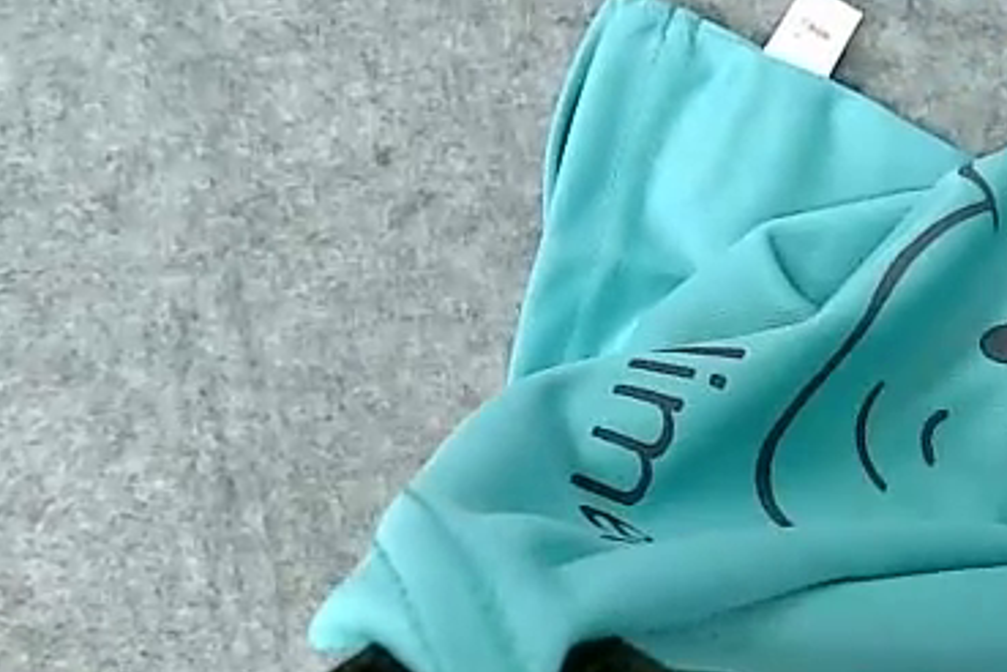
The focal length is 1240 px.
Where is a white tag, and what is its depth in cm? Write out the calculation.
Location: (820, 25)
Opposite edges: (784, 14), (848, 51)
Apparent span = sqrt((848 - 784)**2 + (51 - 14)**2) = 74 px
Physical span ~ 1.6 cm
Depth = focal length * physical span / apparent span = 1240 * 1.6 / 74 = 26.8 cm
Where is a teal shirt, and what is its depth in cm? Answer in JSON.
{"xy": [1000, 468], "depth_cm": 22.2}
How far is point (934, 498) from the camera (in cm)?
22.1
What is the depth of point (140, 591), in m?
0.27
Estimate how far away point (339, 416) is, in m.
0.27
